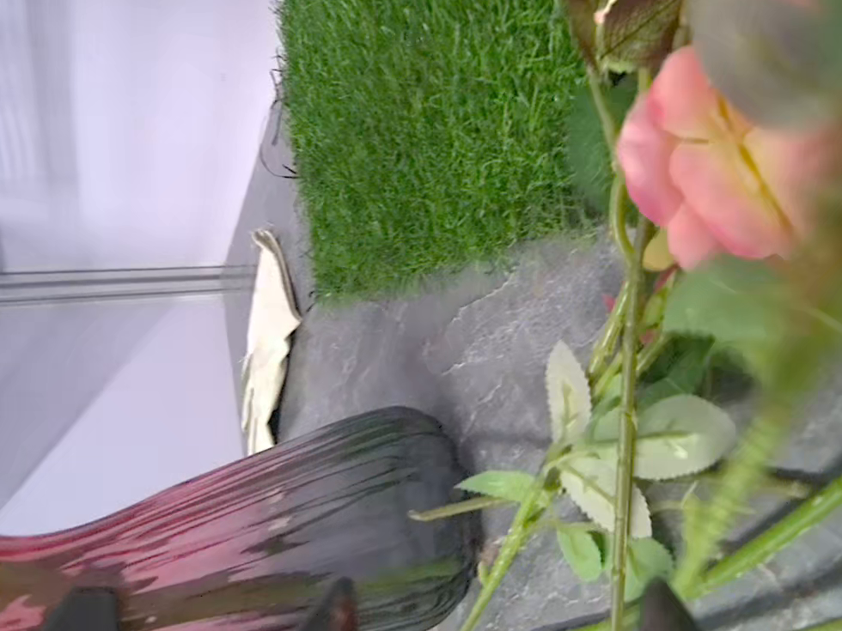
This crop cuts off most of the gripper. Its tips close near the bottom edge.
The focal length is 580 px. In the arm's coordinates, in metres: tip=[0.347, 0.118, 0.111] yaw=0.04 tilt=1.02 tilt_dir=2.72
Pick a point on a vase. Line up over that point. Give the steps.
Vase: pixel (198, 544)
Where the gripper would land: (808, 485)
Offset right in the image: about -0.189 m
Offset up in the image: about -0.061 m
Image right, in the arm's axes = (cos(yaw), sin(yaw)) = (cos(0.04), sin(0.04)) = (0.999, 0.040)
Image up, in the arm's axes = (-sin(yaw), cos(yaw)) = (-0.040, 0.999)
Move = offset right * image right + offset up * image up = -0.189 * (0.999, 0.040) + (-0.061) * (-0.040, 0.999) = (-0.186, -0.068) m
Target = tip + move = (0.347, 0.118) + (-0.186, -0.068) = (0.161, 0.050) m
Length of the move = sqrt((-0.186)^2 + (-0.068)^2) = 0.198 m
Lined up to begin with (within 0.02 m)? 0.198 >= 0.02, so no
